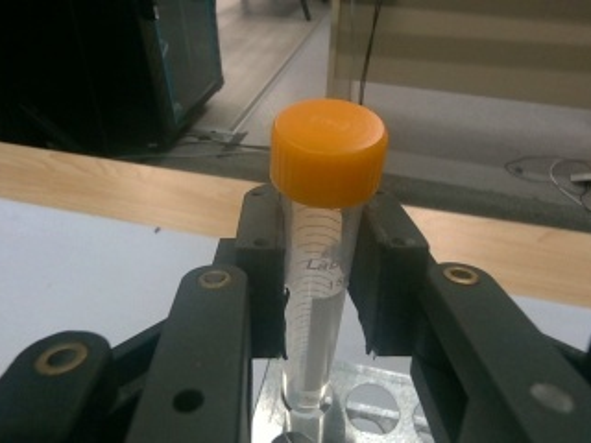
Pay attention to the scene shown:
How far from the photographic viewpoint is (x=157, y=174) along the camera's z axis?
15.86 inches

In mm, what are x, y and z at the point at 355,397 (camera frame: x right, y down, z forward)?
(30, 89, 202)

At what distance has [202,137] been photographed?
5.703 ft

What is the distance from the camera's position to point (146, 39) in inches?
49.59

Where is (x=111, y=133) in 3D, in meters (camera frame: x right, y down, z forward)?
(-0.664, -0.317, 1.427)

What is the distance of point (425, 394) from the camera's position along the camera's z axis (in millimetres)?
77

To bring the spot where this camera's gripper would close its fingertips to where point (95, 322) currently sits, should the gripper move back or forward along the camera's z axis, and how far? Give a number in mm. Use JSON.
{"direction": "forward", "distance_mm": 137}

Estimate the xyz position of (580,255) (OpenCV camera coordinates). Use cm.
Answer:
(22.8, 2.7, 32.4)

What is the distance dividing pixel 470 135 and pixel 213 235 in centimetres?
170.9

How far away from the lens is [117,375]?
0.06 meters

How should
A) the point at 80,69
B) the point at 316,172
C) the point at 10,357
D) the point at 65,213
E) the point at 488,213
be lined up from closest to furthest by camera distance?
the point at 316,172 → the point at 10,357 → the point at 65,213 → the point at 80,69 → the point at 488,213

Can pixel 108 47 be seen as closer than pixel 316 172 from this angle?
No

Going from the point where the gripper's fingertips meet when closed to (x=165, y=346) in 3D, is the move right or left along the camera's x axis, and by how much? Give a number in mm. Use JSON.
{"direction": "left", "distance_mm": 25}

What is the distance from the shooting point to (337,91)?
4.686ft

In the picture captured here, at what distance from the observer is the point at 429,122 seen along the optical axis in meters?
1.87

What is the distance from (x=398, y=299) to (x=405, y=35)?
4.315ft

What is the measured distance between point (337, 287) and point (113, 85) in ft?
4.76

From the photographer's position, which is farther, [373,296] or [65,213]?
[65,213]

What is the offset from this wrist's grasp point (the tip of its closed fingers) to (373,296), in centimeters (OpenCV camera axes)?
(1.0, 0.7, -3.0)

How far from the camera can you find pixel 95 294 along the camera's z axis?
0.868 ft

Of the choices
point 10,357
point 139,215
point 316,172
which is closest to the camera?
point 316,172

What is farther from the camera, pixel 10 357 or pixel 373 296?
pixel 10 357

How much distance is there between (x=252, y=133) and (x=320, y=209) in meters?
1.75

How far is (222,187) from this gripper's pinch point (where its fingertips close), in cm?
28.7

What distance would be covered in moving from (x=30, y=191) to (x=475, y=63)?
4.116 ft

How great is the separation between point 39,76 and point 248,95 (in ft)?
3.43

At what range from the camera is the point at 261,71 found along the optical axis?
2.31 meters
